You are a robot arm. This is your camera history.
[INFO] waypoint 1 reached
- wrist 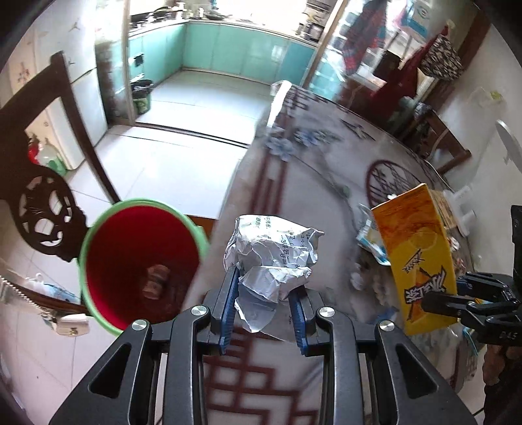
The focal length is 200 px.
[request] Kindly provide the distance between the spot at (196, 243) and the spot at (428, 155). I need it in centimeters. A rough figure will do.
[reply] 116
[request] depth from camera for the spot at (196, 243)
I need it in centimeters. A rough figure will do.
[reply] 32
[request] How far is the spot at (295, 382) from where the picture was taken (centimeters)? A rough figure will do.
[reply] 18
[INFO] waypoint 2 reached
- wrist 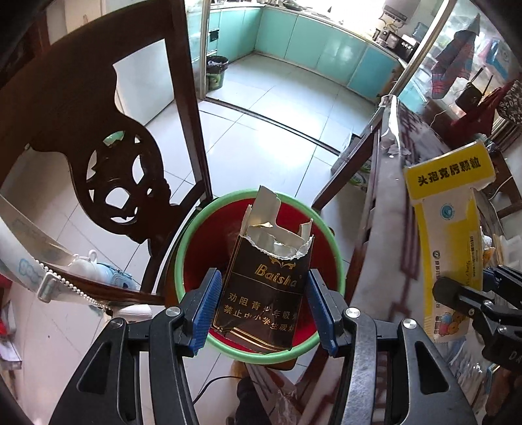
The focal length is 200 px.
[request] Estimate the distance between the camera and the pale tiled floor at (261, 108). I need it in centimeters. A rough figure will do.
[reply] 143
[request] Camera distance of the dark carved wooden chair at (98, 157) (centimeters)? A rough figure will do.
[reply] 19
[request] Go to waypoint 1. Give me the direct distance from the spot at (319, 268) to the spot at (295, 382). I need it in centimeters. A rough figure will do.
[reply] 16
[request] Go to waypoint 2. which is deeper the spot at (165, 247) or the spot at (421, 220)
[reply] spot at (165, 247)
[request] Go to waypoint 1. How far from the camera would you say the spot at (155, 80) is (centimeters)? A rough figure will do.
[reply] 161
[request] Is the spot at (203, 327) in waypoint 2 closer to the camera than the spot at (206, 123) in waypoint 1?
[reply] Yes
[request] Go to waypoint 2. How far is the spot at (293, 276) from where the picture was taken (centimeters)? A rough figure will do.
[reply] 10
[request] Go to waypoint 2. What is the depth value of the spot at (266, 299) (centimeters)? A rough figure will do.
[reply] 10
